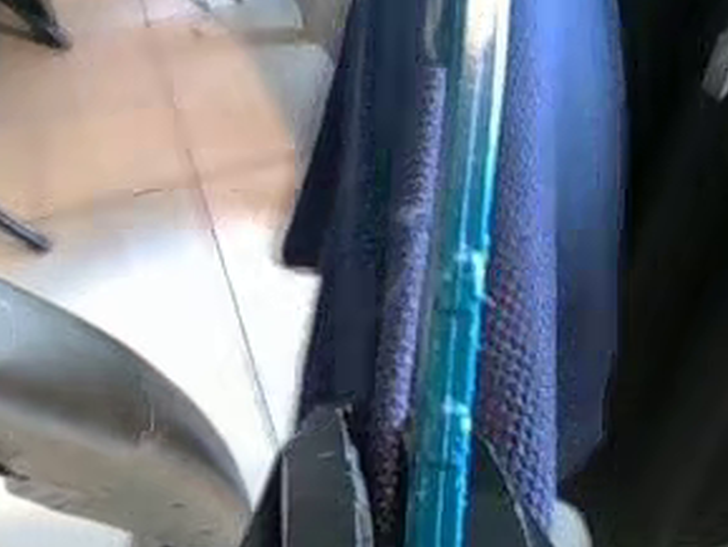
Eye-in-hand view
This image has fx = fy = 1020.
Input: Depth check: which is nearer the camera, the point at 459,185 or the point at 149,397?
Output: the point at 459,185
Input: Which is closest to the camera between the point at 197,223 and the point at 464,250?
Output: the point at 464,250
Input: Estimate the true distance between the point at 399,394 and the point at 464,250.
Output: ~0.8 inches
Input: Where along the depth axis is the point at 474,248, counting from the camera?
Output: ~3.1 inches
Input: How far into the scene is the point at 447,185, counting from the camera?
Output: ~3.1 inches
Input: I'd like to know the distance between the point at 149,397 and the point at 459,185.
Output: ~18.1 inches
